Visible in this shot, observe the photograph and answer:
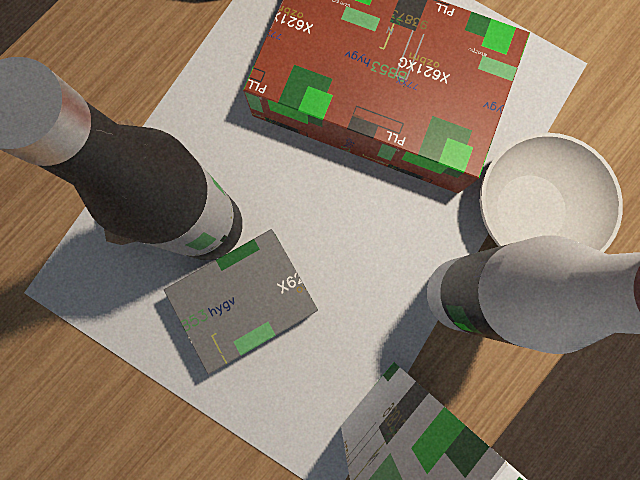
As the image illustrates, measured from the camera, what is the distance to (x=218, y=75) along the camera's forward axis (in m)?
0.378

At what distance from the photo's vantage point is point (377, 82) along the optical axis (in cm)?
32.6

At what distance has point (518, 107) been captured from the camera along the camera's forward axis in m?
0.375

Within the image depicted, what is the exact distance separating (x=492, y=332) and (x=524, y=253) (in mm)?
56

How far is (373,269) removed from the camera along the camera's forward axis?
0.357 metres

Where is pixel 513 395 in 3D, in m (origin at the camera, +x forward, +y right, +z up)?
(0.346, 0.157, -0.126)

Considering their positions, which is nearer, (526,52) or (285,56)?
(285,56)

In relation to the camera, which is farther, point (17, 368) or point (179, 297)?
point (17, 368)

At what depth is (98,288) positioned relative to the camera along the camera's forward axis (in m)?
0.354

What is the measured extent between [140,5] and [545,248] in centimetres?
39.4

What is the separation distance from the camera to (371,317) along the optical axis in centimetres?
35.1

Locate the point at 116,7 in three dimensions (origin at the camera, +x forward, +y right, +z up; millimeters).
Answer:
(389, -185, 212)

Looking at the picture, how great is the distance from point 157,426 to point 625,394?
4.352 feet

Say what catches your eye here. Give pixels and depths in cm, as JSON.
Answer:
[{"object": "box", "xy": [389, 82], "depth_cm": 32.6}]

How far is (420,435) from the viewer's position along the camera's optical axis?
0.675 ft

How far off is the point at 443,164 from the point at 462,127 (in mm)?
32

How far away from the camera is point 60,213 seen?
36.5 cm

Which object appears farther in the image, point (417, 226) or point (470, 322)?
point (417, 226)
